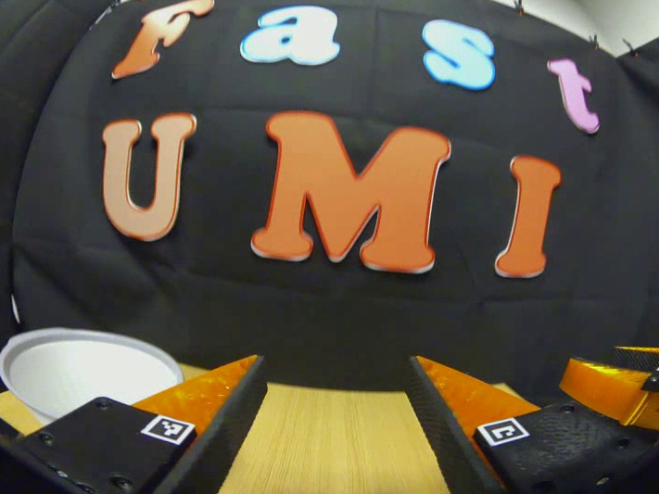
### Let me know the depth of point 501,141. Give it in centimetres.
Roughly 41.9 cm.

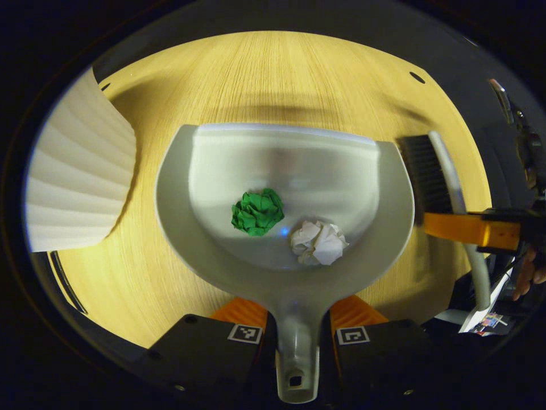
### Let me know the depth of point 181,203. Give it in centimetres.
Roughly 14.6 cm.

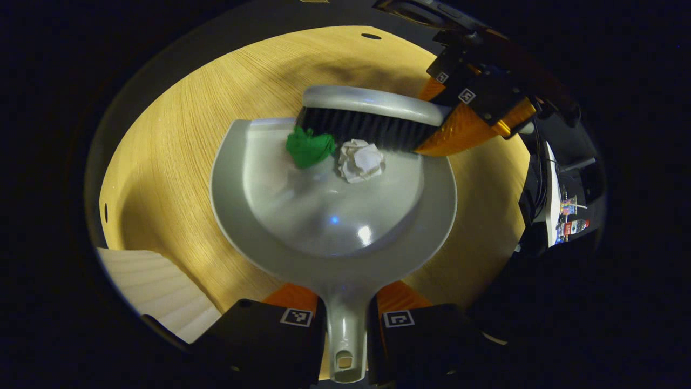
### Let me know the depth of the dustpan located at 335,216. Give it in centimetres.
Roughly 15.8 cm.

